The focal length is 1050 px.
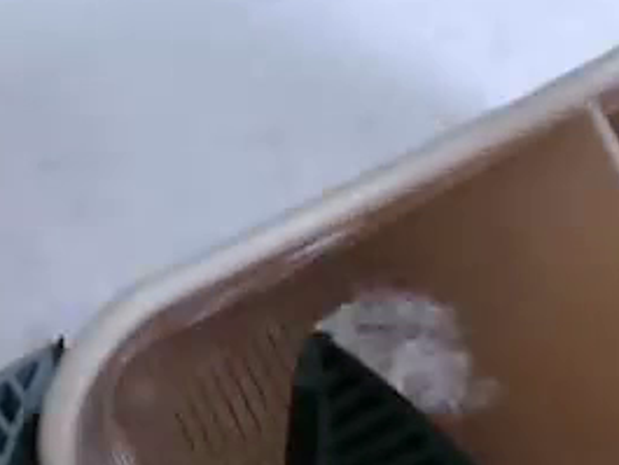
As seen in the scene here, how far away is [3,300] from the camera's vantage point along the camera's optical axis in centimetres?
26.2

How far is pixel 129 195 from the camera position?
0.269m

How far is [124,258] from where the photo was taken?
267 millimetres

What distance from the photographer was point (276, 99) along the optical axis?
0.277 m

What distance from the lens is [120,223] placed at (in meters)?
0.268

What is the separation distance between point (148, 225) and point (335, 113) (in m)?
0.057

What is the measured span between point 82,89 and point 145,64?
1.8cm

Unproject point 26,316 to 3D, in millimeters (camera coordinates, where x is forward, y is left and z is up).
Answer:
(262, 71, -22)

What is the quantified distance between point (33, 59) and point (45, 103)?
1.3 centimetres

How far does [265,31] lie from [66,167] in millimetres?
64

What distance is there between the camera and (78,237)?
0.874 ft

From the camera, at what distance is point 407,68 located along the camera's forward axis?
282 millimetres

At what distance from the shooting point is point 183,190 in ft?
0.889

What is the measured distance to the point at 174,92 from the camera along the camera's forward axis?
27.5cm

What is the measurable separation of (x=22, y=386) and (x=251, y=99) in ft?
0.545

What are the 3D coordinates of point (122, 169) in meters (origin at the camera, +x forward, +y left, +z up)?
(0.270, 0.048, 0.016)

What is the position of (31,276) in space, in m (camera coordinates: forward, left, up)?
(0.263, 0.071, -0.012)
